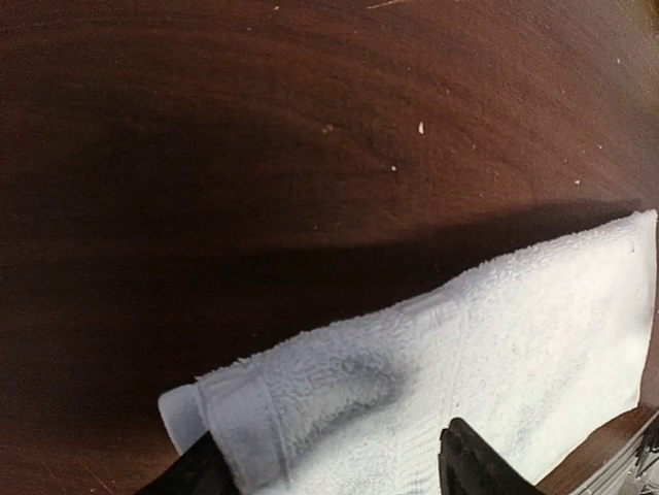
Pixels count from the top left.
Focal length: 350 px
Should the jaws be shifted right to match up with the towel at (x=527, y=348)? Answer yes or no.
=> yes
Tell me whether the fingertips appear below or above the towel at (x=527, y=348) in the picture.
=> below
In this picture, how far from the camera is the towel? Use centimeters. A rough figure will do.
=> about 14 cm
